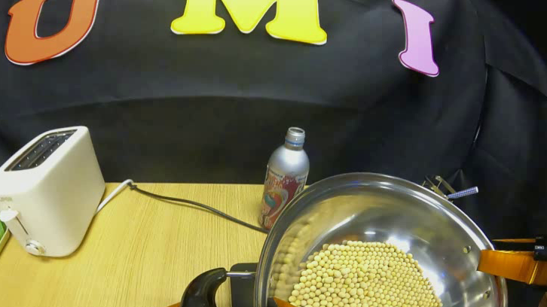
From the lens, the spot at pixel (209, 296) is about 10.8 centimetres away.
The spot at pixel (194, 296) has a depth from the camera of 10.5 centimetres.
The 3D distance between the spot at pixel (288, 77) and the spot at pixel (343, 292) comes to 48.4 centimetres.
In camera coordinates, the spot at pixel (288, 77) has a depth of 52.5 centimetres.
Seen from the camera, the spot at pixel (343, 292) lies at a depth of 17.7 centimetres.
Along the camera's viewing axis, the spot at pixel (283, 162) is 31.5 centimetres out.
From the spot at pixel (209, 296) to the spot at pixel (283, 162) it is 22.6 centimetres.
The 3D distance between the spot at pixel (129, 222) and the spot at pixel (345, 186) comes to 33.5 centimetres.
